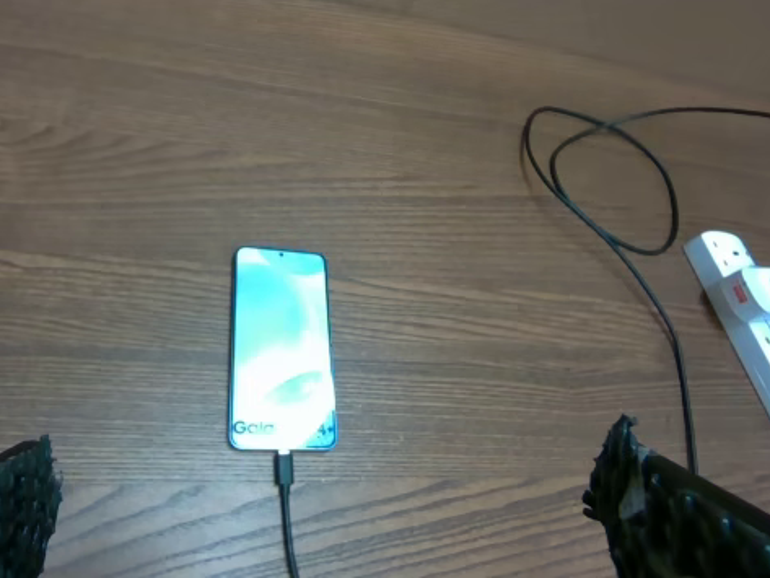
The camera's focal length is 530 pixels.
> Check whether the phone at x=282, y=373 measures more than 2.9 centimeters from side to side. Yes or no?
Yes
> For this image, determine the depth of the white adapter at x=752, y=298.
Around 49.5 centimeters
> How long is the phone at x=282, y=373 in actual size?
Around 15.5 centimeters
